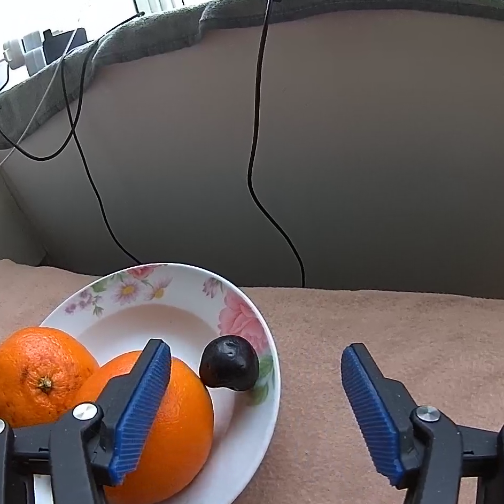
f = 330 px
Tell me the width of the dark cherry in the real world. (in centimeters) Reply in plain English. Just about 2.6 cm.
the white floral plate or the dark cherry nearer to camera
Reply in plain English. The closer one is the dark cherry.
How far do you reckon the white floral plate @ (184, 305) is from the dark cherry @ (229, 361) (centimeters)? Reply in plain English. Somewhere around 7.2 cm.
